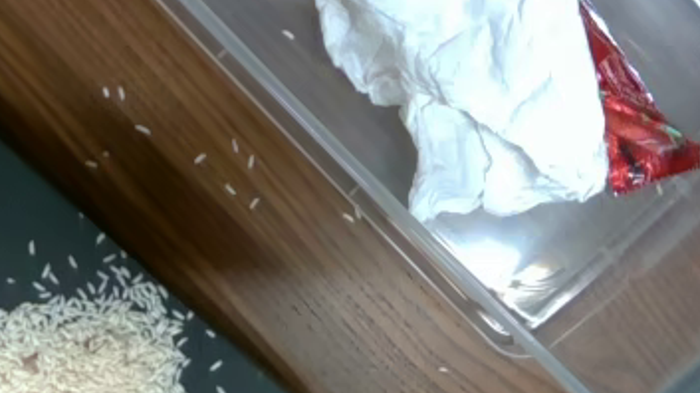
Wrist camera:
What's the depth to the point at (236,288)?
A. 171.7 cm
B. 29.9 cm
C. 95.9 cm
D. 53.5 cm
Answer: B. 29.9 cm
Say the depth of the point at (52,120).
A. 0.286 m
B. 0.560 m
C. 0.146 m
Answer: A. 0.286 m
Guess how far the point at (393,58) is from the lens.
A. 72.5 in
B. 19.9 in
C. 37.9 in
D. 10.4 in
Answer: D. 10.4 in
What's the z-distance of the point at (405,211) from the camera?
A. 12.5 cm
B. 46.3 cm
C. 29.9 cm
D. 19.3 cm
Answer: C. 29.9 cm
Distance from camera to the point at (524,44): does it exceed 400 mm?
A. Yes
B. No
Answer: B. No
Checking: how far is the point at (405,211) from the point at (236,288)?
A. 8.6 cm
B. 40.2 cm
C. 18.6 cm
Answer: A. 8.6 cm
